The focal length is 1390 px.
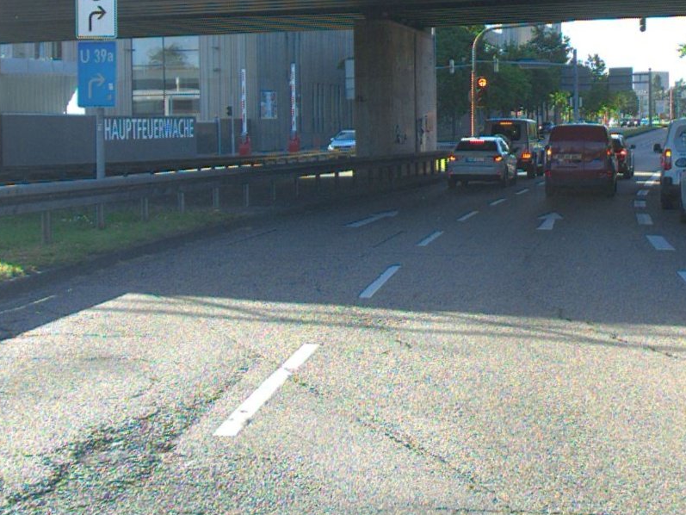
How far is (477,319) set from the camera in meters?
10.8

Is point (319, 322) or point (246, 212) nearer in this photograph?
point (319, 322)

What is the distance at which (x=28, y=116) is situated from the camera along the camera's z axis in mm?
63776

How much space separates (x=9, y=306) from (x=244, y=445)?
547cm

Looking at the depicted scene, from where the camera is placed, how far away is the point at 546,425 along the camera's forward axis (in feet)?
23.2

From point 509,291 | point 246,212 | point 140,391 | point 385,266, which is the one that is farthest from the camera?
point 246,212

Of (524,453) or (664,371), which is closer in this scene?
(524,453)

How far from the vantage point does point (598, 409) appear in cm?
745

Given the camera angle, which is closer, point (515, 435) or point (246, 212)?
point (515, 435)

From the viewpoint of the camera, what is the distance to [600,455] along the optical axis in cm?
653

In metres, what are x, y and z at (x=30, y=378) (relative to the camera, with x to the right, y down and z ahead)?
(-1.82, 0.66, 8.30)

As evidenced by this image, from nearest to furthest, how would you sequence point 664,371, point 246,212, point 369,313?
point 664,371
point 369,313
point 246,212

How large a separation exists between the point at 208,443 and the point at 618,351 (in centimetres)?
364

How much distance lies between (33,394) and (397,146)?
36.5 meters

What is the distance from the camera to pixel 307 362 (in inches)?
344

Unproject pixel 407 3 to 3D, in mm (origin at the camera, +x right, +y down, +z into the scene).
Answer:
(2016, -7583, 43127)

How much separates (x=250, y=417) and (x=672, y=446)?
7.03 feet

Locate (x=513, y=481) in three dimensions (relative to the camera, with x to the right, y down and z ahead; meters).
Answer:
(0.73, 0.91, 5.99)

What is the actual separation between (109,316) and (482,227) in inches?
419

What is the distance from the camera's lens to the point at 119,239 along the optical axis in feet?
53.6

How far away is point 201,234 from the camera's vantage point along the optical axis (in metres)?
19.3

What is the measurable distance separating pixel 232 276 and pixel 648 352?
5.59 m

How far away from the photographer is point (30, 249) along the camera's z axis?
14629 millimetres
